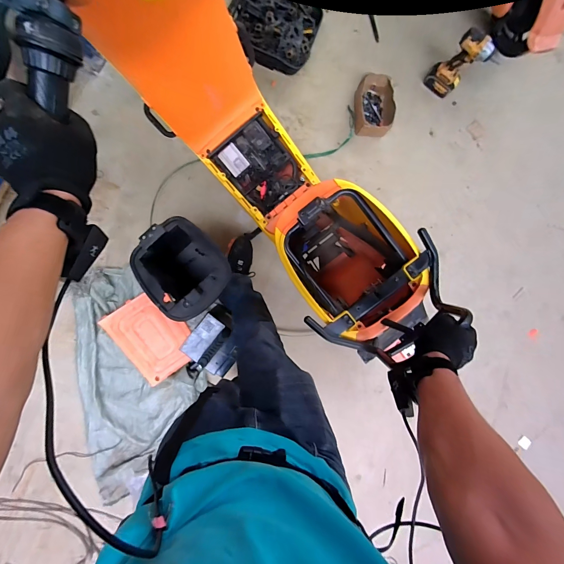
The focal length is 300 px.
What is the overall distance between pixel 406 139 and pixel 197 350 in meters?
1.210

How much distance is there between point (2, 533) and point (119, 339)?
0.854 metres

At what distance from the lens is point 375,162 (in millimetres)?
1305

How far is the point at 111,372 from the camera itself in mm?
1207

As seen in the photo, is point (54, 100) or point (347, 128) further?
point (347, 128)

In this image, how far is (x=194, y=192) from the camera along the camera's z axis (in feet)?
4.032

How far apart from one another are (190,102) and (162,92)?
0.079m

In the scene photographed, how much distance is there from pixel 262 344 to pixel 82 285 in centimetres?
85.6

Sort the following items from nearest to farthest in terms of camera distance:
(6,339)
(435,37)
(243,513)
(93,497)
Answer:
(6,339)
(243,513)
(93,497)
(435,37)

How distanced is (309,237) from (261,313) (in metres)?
0.312

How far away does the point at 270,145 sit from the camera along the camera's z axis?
1.000 meters

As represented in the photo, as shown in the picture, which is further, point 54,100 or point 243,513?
point 54,100

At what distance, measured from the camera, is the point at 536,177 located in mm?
1313

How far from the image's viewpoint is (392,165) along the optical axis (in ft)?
4.254

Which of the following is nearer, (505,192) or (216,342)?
(216,342)

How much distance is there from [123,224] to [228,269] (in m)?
0.712

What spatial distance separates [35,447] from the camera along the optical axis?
1.156 metres

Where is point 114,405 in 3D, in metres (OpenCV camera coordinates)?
(-0.665, 0.488, 1.182)

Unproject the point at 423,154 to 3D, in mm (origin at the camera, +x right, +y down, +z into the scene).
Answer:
(624, -563, 1316)

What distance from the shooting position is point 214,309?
3.728ft

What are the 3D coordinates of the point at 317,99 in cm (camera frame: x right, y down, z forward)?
(14.7, -76.5, 125.3)

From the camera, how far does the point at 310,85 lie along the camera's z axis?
124.8 cm

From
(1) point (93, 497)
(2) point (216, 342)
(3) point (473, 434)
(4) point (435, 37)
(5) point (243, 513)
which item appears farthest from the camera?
(4) point (435, 37)
